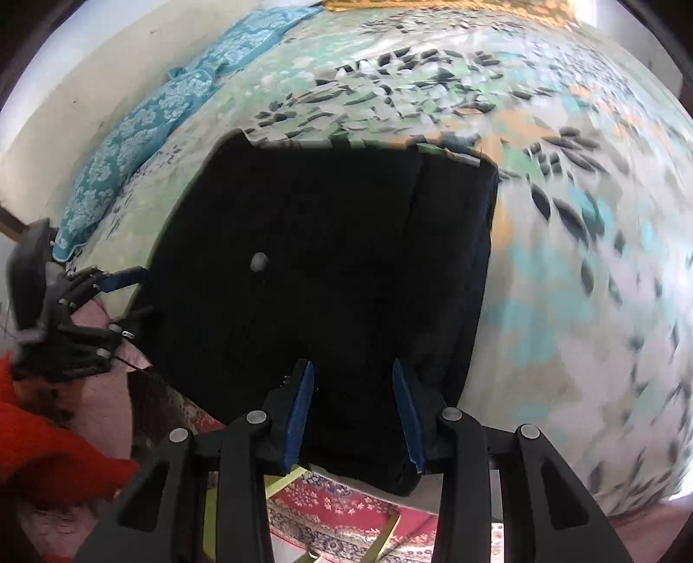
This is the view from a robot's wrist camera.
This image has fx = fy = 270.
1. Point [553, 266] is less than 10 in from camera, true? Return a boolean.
true
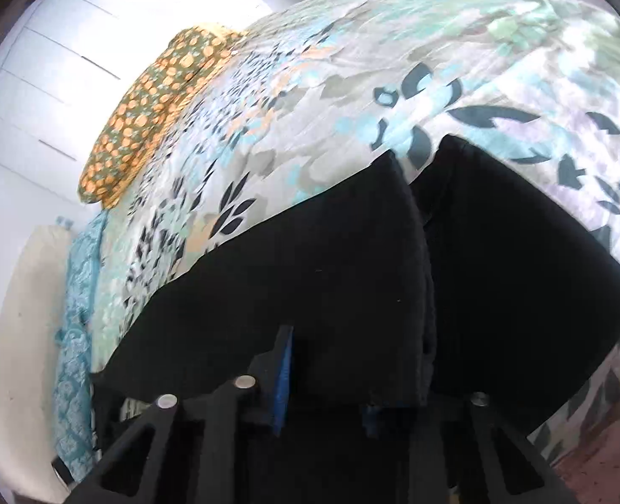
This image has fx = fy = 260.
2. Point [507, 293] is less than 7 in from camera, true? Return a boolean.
true
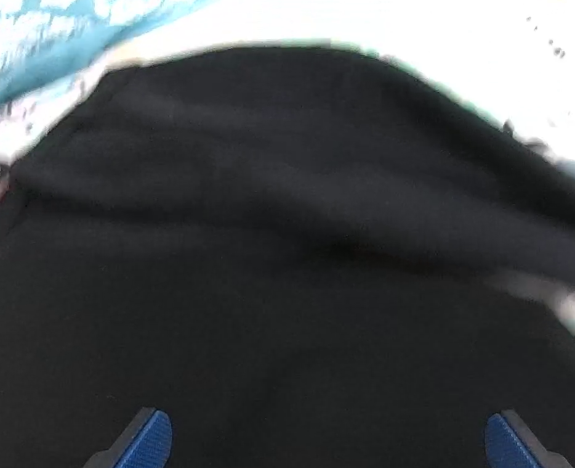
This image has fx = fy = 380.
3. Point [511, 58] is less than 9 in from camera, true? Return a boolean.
false
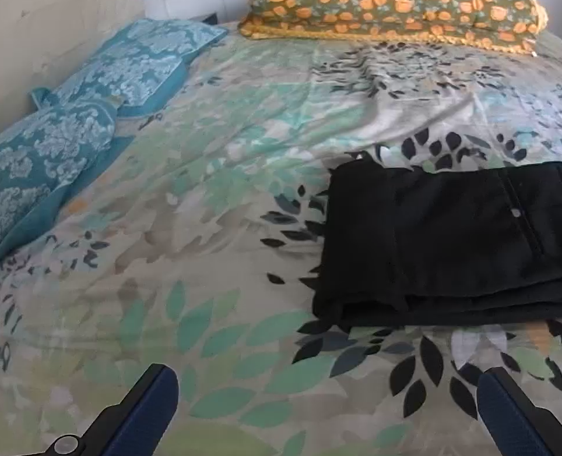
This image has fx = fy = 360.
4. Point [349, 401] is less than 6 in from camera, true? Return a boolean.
false
